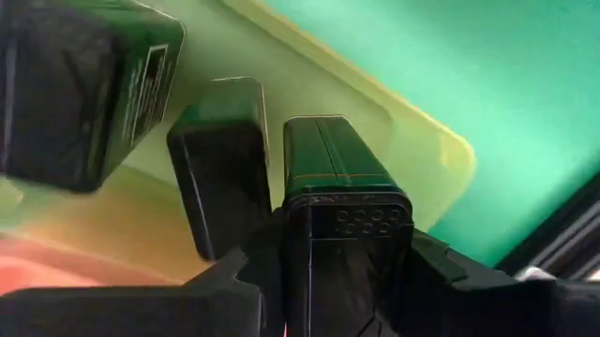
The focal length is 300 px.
Operator: depth of the dark tin seen at (342, 202)
Robot: 7.8 cm
Operator: depth of the yellow tray seen at (427, 140)
Robot: 20.9 cm
Operator: depth of the point at (82, 86)
Robot: 8.4 cm
Operator: depth of the point at (337, 137)
Robot: 12.0 cm
Operator: depth of the point at (78, 186)
Robot: 9.7 cm
Operator: depth of the point at (51, 151)
Robot: 9.1 cm
Operator: Compare the depth of the point at (344, 33) and the point at (214, 115). Which is farther?
Robot: The point at (344, 33)
